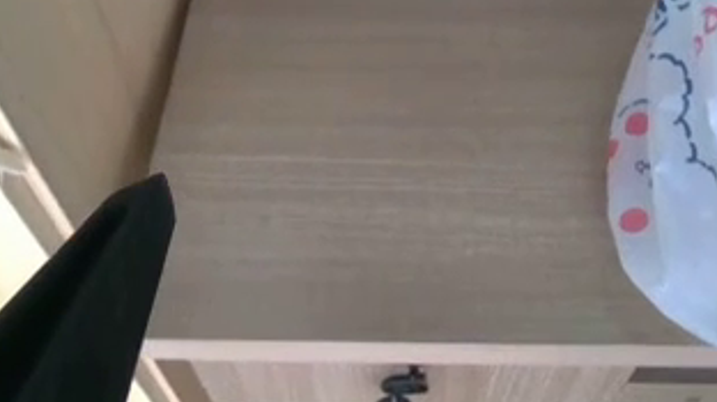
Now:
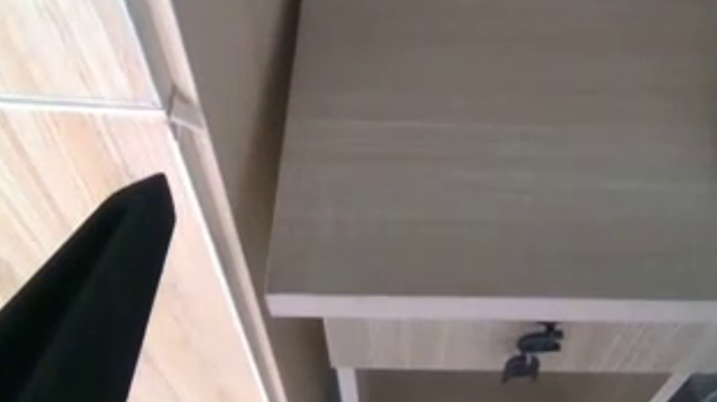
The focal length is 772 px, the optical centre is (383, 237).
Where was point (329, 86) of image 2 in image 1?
[202, 118]
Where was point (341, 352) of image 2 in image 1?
[219, 391]
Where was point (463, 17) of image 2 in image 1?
[347, 45]
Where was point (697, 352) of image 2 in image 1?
[580, 392]
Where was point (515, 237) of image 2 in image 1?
[374, 278]
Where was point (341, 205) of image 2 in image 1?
[198, 244]
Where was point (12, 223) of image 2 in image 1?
out of view
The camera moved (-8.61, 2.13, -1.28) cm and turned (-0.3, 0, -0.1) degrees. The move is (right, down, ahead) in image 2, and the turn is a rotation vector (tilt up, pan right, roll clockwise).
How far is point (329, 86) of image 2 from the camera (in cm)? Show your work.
Match in image 1: (202, 118)
Lens distortion: small
With the camera's turn undone = (202, 118) rotated by (0.3, 0, 0.1) degrees = (202, 114)
Parallax in x = 202 - 329 = -127 px
Pixels from centre = 202 - 383 = -181 px
Depth = (focal length * move right - pixels from centre * move ahead) / parallax = (772 * (-8.61) - (-181) * (-1.28)) / (-127) = (-6646.92 - 231.68) / (-127) = -6878.6 / (-127) = 54.2 cm
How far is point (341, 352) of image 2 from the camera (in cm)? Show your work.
Match in image 1: (219, 391)
Lens distortion: small
With the camera's turn undone = (219, 391) rotated by (0.3, 0, 0.1) degrees = (219, 387)
Parallax in x = 219 - 341 = -122 px
Pixels from centre = 219 - 383 = -164 px
Depth = (focal length * move right - pixels from centre * move ahead) / parallax = (772 * (-8.61) - (-164) * (-1.28)) / (-122) = (-6646.92 - 209.92) / (-122) = -6856.84 / (-122) = 56.2 cm
